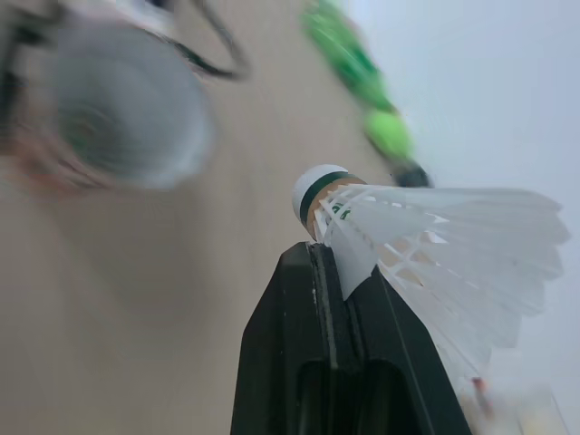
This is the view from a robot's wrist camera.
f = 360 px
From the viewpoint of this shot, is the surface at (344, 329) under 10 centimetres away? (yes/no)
Yes
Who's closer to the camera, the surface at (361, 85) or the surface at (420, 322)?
The surface at (420, 322), by the look of it.
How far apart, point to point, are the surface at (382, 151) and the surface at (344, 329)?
They're about 58.4 centimetres apart.
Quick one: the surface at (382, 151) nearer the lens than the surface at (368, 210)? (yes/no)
No
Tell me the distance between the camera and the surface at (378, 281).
About 7.1 centimetres.
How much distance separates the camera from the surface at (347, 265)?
7.5 centimetres.
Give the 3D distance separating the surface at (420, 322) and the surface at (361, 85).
Roughly 61.1 centimetres in a straight line.
